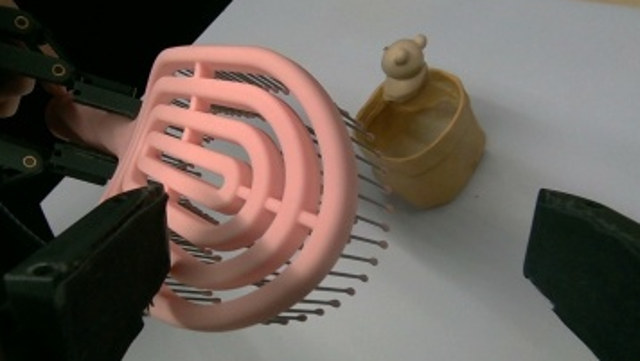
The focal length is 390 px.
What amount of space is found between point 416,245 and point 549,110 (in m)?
0.14

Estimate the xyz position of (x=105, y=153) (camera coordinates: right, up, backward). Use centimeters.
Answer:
(-10.4, 1.3, -18.5)

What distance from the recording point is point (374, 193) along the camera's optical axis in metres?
0.32

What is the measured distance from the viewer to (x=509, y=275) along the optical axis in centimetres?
25.5

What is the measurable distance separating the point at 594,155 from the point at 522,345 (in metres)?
0.14

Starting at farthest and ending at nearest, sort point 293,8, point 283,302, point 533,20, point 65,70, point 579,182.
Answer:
1. point 293,8
2. point 533,20
3. point 579,182
4. point 65,70
5. point 283,302

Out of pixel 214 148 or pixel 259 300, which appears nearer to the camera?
pixel 259 300

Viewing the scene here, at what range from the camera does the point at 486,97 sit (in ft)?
1.05

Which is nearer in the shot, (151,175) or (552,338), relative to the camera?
(151,175)

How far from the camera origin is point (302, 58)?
1.426 ft

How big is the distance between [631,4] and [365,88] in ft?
0.71

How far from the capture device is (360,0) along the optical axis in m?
0.44

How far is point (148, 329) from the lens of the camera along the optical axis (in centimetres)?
35.1

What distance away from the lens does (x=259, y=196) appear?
0.11 metres

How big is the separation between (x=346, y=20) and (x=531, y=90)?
0.709 ft

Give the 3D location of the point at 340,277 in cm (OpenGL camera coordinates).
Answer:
(1.5, -7.4, -30.1)

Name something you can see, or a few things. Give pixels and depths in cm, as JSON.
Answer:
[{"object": "white table", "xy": [484, 70], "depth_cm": 33.2}, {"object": "hairbrush", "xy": [240, 198], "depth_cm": 11.4}]

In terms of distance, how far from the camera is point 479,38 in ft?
1.14
